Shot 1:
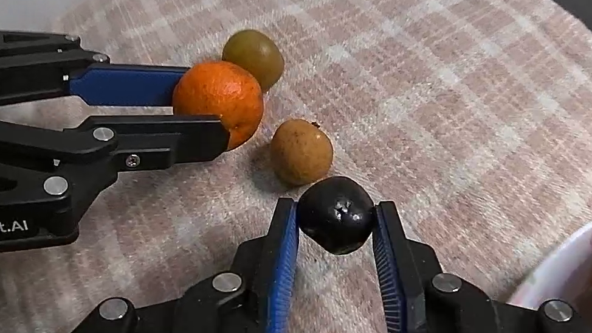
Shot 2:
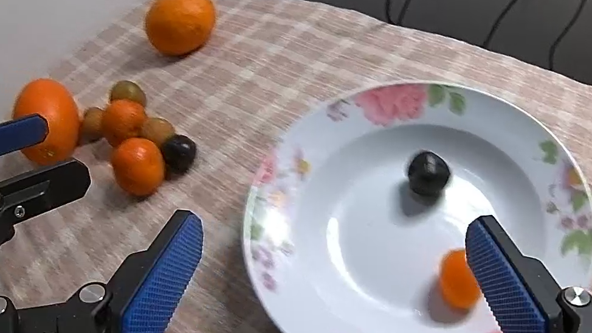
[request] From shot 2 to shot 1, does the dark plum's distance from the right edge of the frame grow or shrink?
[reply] grow
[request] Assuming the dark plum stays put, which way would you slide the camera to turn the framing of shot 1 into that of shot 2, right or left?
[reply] left
